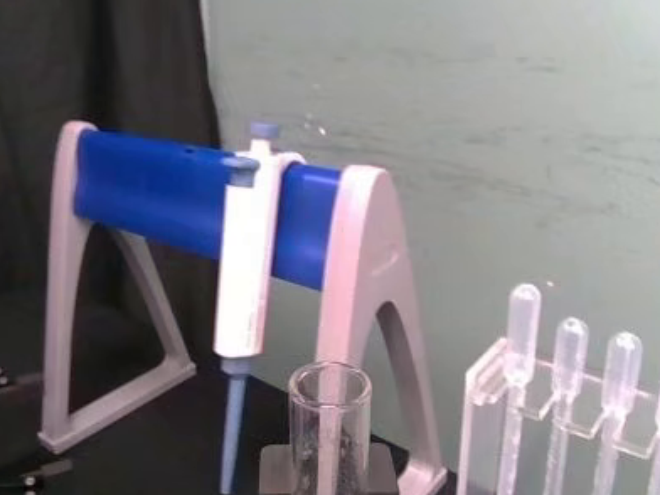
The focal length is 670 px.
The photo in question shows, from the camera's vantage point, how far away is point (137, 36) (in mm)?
866

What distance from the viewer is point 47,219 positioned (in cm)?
86.2

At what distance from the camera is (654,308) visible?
0.699 m

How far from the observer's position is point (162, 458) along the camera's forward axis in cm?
56.1

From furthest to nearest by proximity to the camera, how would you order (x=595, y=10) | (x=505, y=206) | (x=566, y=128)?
(x=505, y=206) > (x=566, y=128) > (x=595, y=10)

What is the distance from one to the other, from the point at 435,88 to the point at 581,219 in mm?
213

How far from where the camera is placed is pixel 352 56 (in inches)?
31.95

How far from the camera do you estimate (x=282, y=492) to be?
0.464ft

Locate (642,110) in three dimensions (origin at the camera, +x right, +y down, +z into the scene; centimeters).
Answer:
(28.9, -12.8, 63.9)

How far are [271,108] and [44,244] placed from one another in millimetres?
364

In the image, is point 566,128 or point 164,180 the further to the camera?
point 566,128

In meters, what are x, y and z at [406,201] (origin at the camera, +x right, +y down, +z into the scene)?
(0.094, -0.058, 0.838)

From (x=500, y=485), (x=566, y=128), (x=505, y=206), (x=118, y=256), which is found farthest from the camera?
(x=118, y=256)

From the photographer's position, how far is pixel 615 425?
0.311m

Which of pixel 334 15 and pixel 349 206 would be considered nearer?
pixel 349 206

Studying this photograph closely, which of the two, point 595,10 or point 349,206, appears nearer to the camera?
point 349,206

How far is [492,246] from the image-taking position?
0.787 meters

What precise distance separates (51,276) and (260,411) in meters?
0.228

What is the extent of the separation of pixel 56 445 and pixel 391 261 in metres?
0.361

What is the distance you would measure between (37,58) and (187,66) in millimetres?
212

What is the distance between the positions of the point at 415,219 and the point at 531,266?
0.153 metres

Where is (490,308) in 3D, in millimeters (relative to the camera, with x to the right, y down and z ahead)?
(193, 74, 819)

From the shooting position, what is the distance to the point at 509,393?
1.115 feet
